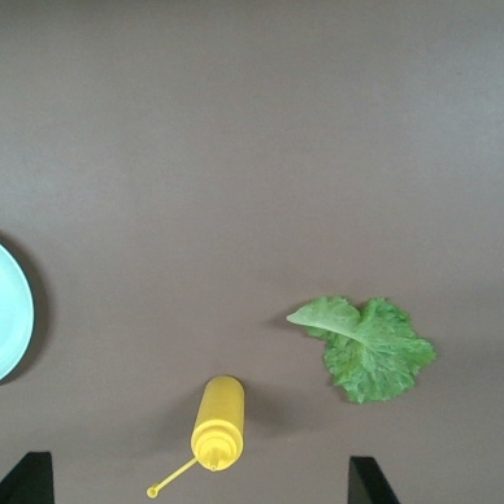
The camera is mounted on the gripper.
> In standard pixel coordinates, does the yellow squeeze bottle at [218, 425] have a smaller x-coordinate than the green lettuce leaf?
Yes.
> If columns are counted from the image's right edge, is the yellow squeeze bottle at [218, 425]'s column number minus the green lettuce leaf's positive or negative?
Positive.
